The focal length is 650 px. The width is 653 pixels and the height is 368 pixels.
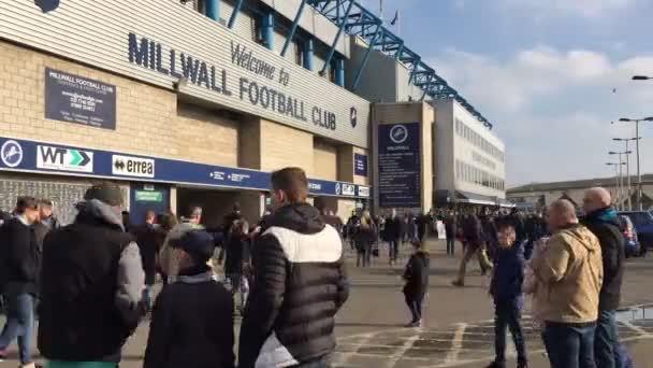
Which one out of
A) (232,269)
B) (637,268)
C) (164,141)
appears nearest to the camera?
(232,269)

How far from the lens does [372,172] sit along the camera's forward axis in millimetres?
47938

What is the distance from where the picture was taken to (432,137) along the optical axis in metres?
54.6

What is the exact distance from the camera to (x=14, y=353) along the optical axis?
24.6ft

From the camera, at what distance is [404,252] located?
93.8 ft

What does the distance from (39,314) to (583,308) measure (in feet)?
11.4

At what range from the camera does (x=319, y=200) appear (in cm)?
3956

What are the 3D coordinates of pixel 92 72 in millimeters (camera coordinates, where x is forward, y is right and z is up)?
(20219, -7261, 3455)

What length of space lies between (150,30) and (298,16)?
15986 millimetres

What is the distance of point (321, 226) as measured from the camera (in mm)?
3494

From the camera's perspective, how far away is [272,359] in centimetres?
324

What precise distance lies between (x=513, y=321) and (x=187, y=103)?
2338 centimetres

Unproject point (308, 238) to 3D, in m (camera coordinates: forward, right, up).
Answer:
(3.39, -0.09, -0.28)

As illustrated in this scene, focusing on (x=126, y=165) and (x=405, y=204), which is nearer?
(x=126, y=165)

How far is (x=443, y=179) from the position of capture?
55406 mm

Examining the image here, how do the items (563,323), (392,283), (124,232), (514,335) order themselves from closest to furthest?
(124,232) < (563,323) < (514,335) < (392,283)

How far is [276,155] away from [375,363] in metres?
26.9

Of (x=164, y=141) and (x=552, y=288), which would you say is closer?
(x=552, y=288)

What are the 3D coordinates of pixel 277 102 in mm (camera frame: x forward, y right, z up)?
(33625, -2526, 4192)

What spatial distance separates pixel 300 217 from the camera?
3.39 metres

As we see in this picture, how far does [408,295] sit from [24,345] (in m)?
5.36

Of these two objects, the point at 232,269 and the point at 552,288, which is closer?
the point at 552,288

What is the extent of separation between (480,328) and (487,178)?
6962 cm
